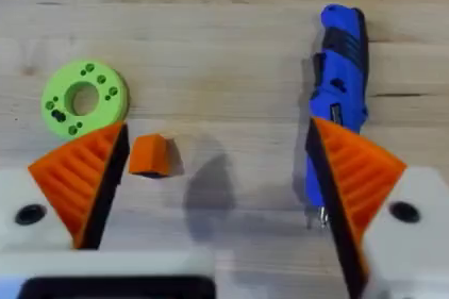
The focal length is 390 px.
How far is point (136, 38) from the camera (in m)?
0.445
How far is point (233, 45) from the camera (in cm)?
43.4
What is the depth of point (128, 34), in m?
0.447
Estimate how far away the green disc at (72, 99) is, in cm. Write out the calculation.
Physical size ≈ 9.2 cm
Opposite edges: (41, 112), (123, 81)
Apparent size = √((123 − 41)² + (112 − 81)²) = 88 px
Distance = focal length × physical size ÷ apparent size = 390 × 9.2 ÷ 88 = 40.8 cm
